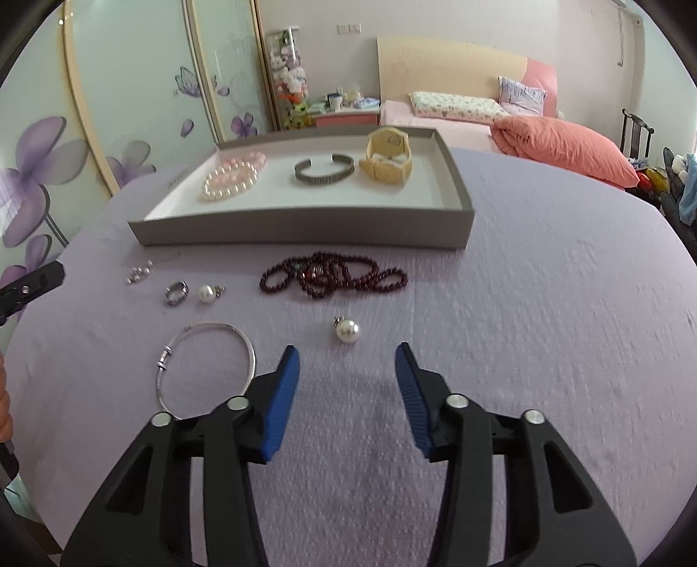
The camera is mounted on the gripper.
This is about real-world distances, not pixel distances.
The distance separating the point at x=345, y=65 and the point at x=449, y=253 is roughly 2143 mm.
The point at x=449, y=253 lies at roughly 186 mm from the camera.
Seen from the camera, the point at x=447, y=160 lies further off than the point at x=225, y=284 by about 54 mm.
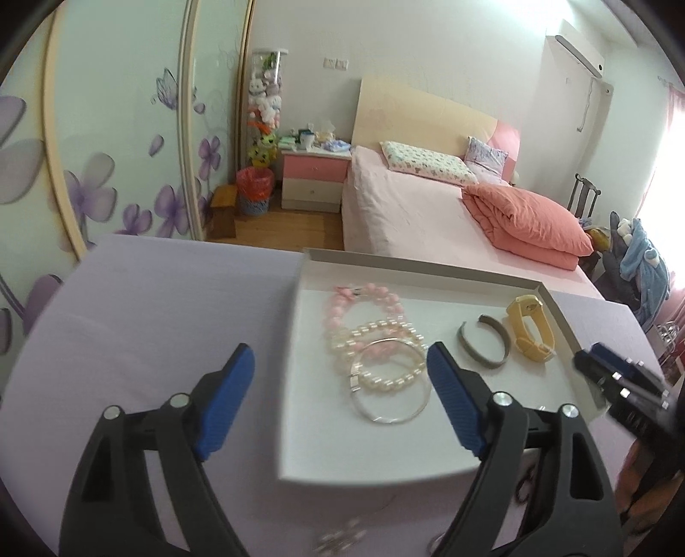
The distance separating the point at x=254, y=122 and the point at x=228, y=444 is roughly 1928 mm.
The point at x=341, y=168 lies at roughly 1673 mm from the camera.
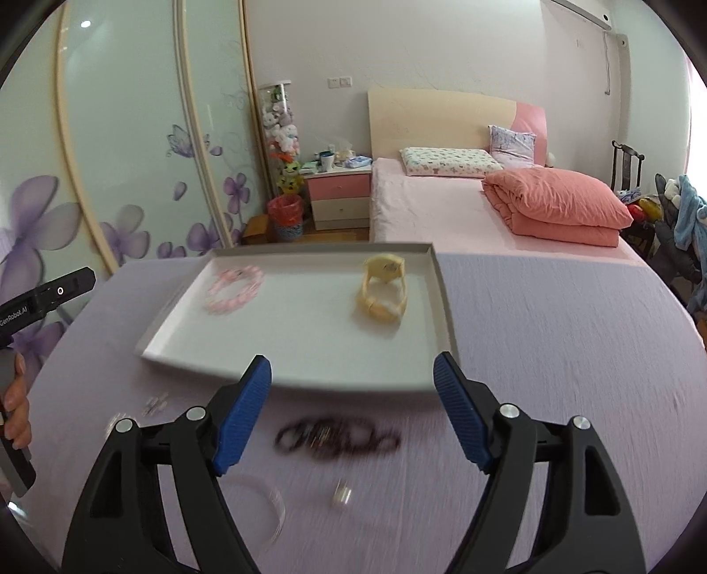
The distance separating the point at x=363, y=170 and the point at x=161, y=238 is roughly 1332 mm.
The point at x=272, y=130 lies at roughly 1705 mm from the camera.
